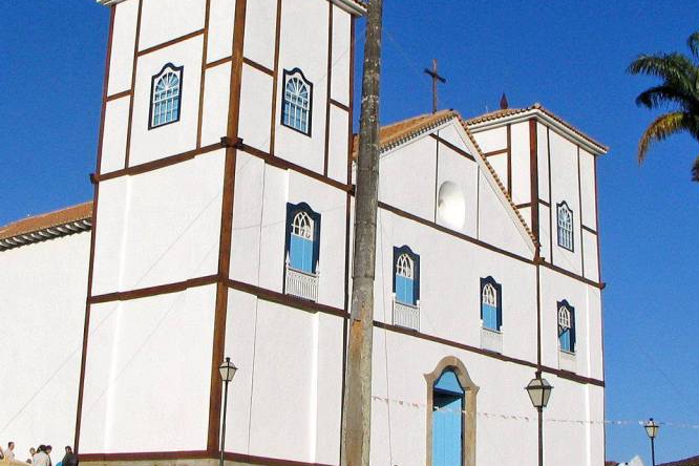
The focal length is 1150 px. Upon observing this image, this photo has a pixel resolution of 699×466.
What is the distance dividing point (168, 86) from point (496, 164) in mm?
13123

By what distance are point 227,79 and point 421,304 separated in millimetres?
8324

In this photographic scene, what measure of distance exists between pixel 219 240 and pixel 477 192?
11101mm

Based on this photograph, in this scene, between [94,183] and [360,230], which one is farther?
[94,183]

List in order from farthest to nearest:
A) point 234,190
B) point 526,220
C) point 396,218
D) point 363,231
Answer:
point 526,220 > point 396,218 > point 234,190 > point 363,231

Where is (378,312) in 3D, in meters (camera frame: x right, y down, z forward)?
(0.71, 1.96, 28.62)

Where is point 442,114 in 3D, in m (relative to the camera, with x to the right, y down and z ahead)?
(2.60, -3.30, 32.32)

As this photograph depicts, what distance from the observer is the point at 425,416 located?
2943 centimetres

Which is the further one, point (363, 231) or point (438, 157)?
point (438, 157)

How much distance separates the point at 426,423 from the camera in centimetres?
2937

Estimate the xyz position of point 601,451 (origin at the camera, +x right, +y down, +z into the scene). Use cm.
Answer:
(776, 673, 3582)

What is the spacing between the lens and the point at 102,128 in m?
28.5

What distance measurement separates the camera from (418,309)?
30075mm

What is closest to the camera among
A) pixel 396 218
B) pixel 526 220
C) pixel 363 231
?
pixel 363 231

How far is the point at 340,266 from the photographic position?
90.7ft

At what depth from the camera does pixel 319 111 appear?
91.6 feet

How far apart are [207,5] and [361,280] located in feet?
30.0

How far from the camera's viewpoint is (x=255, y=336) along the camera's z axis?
24851mm

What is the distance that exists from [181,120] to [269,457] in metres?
7.92

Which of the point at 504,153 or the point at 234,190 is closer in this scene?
the point at 234,190

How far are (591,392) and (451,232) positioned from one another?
25.8ft

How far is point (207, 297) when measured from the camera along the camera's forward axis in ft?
80.0

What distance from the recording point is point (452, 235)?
32.0 metres
